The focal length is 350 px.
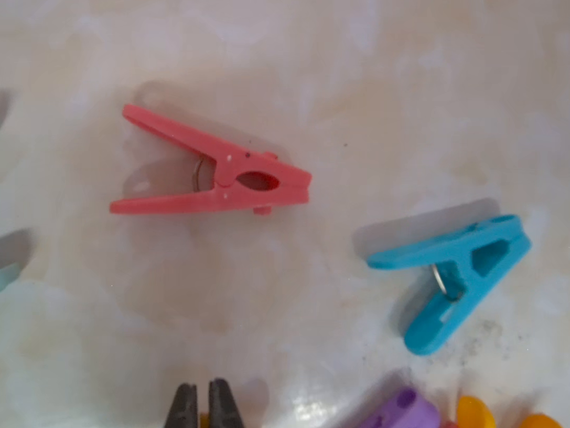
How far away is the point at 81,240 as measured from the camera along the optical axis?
0.097 m

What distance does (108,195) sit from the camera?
9.9 centimetres

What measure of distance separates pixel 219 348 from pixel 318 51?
93 millimetres

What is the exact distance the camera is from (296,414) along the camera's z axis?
0.118 m

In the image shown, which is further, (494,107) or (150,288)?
(494,107)

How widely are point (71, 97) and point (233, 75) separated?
0.050 m

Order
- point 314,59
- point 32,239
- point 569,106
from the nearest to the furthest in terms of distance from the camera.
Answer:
point 32,239, point 314,59, point 569,106

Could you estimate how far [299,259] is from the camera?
0.382 ft

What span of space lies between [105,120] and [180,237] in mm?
40

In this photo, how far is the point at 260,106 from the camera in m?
0.112

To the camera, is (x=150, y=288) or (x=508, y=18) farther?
(x=508, y=18)

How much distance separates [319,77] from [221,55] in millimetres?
32

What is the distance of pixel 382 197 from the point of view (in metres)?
0.124

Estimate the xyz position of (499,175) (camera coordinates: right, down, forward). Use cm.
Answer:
(6.8, -1.2, 13.5)

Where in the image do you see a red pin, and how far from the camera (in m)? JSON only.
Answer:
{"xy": [213, 172], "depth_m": 0.106}

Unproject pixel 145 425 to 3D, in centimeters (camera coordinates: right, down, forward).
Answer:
(-4.3, 6.1, 10.4)

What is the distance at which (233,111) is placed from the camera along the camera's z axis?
10.9 cm

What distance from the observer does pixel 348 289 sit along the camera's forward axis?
121mm

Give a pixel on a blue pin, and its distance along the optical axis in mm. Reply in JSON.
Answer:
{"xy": [460, 276], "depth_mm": 121}
